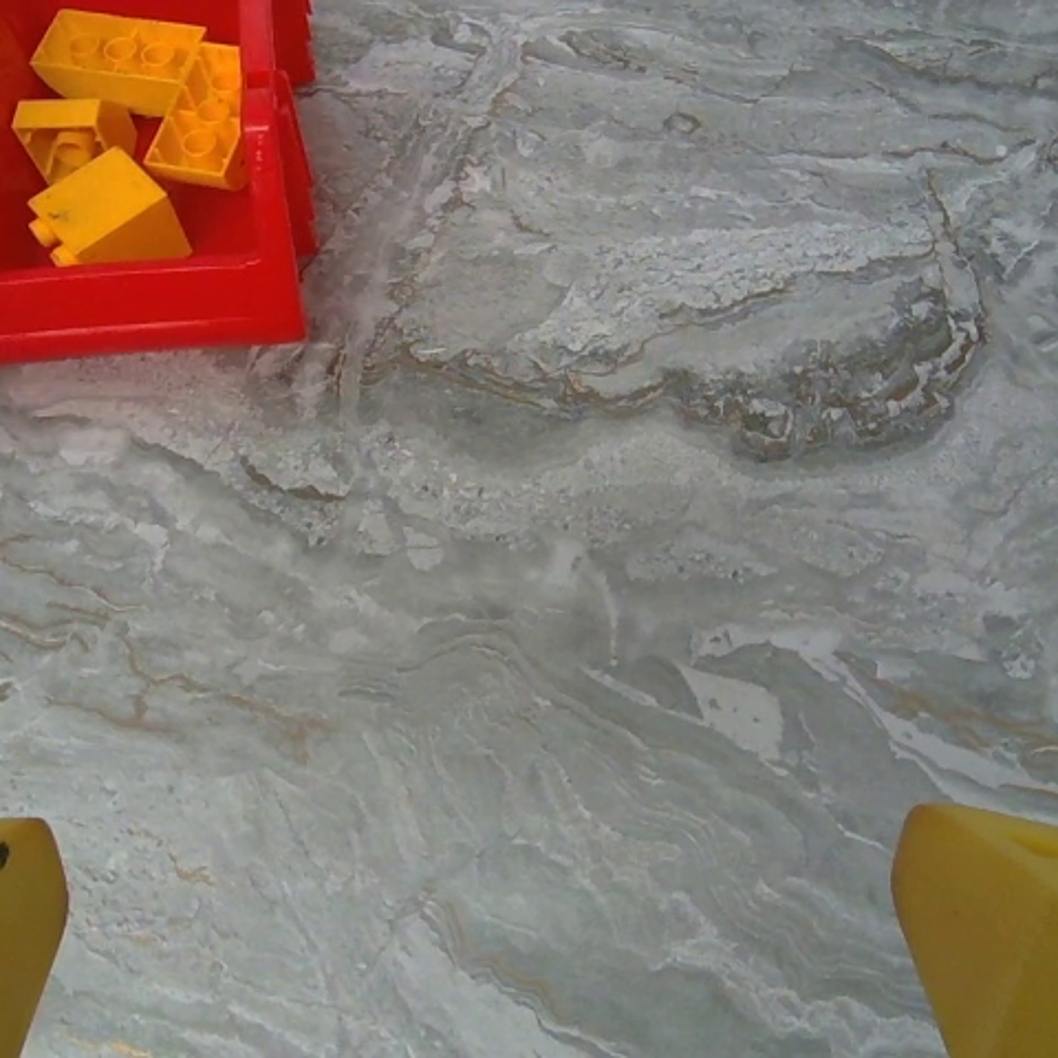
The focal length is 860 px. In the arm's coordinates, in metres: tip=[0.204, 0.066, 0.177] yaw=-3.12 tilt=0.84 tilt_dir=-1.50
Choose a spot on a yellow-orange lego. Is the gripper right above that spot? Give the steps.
Yellow-orange lego: at (131, 65)
Where the gripper would land: (508, 878)
Error right in the picture ~ -0.140 m
Error up in the picture ~ 0.299 m
Picture right, in the arm's axes = (cos(yaw), sin(yaw)) = (cos(-3.12), sin(-3.12)) = (-1.000, -0.022)
Picture up, in the arm's axes = (-sin(yaw), cos(yaw)) = (0.022, -1.000)
Move = error right * picture right + error up * picture up = -0.140 * (-1.000, -0.022) + 0.299 * (0.022, -1.000) = (0.147, -0.296) m
Target = tip + move = (0.204, 0.066) + (0.147, -0.296) = (0.351, -0.230) m
Length of the move = sqrt(0.147**2 + (-0.296)**2) = 0.330 m
Lined up (within 0.02 m)? 0.330 >= 0.02, so no
